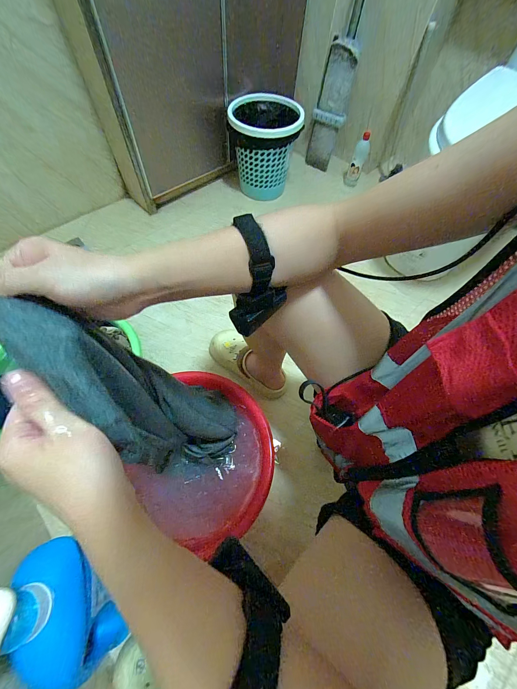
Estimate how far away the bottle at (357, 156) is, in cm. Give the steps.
Opposite edges: (369, 131), (347, 186)
Real size ≈ 25.6 cm
Apparent size = √((369 - 347)² + (186 - 131)²) = 59 px
Focal length ≈ 270 px
Distance = focal length · real size / apparent size = 270 · 25.6 / 59 = 117.2 cm
